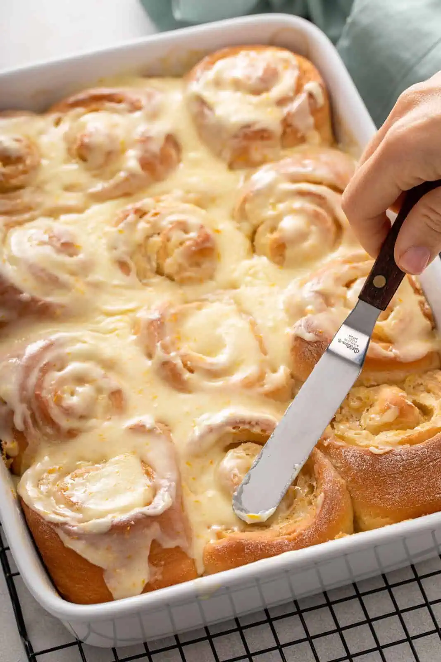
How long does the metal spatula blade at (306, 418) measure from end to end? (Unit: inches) 4.4 inches
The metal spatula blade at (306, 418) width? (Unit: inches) 0.7 inches
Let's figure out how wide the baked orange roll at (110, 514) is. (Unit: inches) 3.1 inches
